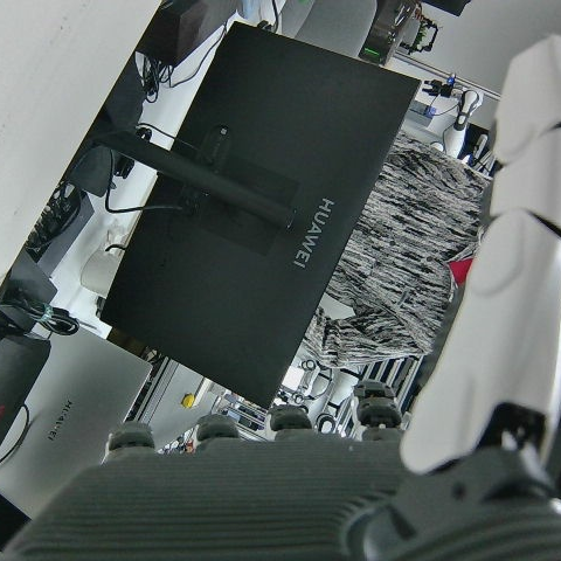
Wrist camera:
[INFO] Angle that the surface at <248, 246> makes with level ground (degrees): 83 degrees
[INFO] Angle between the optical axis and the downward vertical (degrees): 85 degrees
